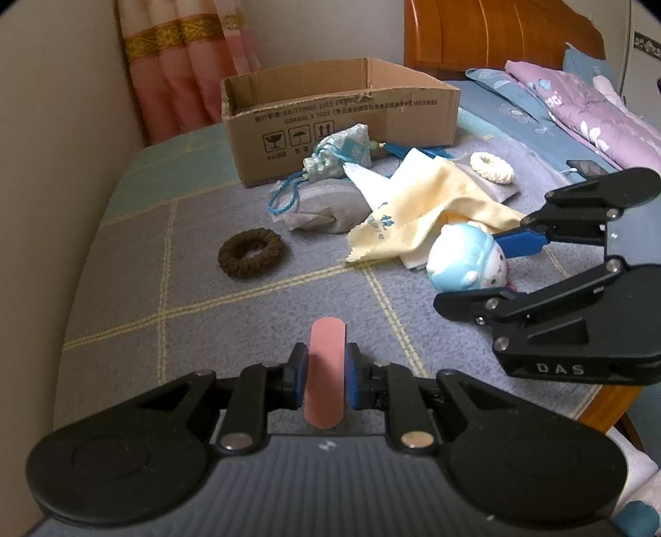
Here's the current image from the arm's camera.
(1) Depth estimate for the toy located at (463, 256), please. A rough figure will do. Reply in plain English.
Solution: The toy located at (463, 256) sits about 161 mm away.
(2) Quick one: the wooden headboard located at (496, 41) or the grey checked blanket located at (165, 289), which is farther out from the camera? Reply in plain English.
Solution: The wooden headboard is the more distant one.
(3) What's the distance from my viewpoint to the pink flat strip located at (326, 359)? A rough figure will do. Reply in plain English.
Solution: The pink flat strip located at (326, 359) sits about 157 mm away.
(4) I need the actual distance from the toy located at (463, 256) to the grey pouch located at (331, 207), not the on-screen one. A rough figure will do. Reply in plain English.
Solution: Roughly 102 mm.
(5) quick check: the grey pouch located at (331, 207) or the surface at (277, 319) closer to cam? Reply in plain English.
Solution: The surface at (277, 319) is the nearer one.
